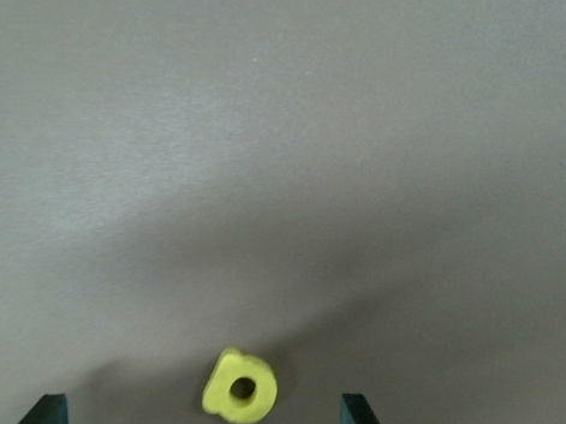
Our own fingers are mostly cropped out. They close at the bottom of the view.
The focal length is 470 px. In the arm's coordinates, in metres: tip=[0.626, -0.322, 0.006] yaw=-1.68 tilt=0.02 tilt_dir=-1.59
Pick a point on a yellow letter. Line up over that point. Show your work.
Yellow letter: at (242, 387)
Going straight down, the gripper lands at: (206, 393)
Offset right in the image ~ 0.013 m
Offset up in the image ~ -0.001 m
Image right, in the arm's axes = (cos(yaw), sin(yaw)) = (cos(-1.68), sin(-1.68)) = (-0.109, -0.994)
Image up, in the arm's axes = (-sin(yaw), cos(yaw)) = (0.994, -0.109)
Move = offset right * image right + offset up * image up = 0.013 * (-0.109, -0.994) + (-0.001) * (0.994, -0.109) = (-0.002, -0.013) m
Target = tip + move = (0.626, -0.322) + (-0.002, -0.013) = (0.624, -0.335) m
Length of the move = sqrt((-0.002)**2 + (-0.013)**2) = 0.013 m
Lined up to begin with (within 0.02 m)? 0.013 < 0.02, so yes
